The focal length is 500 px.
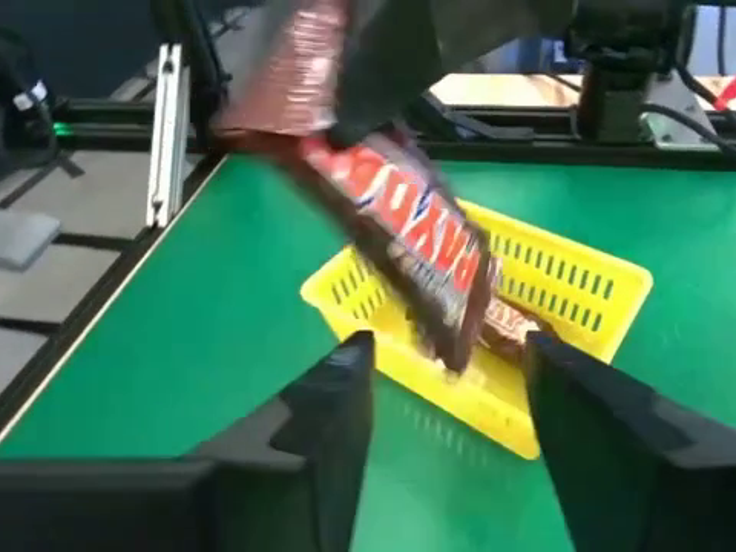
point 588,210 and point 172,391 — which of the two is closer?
point 172,391

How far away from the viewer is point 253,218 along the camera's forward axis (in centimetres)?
42.4

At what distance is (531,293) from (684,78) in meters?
0.227

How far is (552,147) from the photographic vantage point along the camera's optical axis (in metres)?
0.412

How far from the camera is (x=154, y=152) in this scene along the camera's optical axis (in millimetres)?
428

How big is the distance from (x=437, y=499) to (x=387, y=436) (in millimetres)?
43

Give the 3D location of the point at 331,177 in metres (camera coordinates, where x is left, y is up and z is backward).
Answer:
(0.007, 0.019, -0.096)

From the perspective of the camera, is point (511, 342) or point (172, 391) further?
point (172, 391)

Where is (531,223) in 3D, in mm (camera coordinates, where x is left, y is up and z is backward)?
(-128, 41, -374)

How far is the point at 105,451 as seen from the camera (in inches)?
11.27

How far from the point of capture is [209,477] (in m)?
0.035

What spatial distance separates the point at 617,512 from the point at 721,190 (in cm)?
40.8

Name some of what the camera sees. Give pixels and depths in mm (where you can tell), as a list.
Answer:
- dark brown candy bar (420, 247)
- basket (571, 292): 265 mm

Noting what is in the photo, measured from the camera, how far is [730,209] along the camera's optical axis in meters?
0.354

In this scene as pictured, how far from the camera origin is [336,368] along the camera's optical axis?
8.4 cm

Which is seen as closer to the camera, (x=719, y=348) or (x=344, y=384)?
(x=344, y=384)

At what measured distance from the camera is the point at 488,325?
263 millimetres
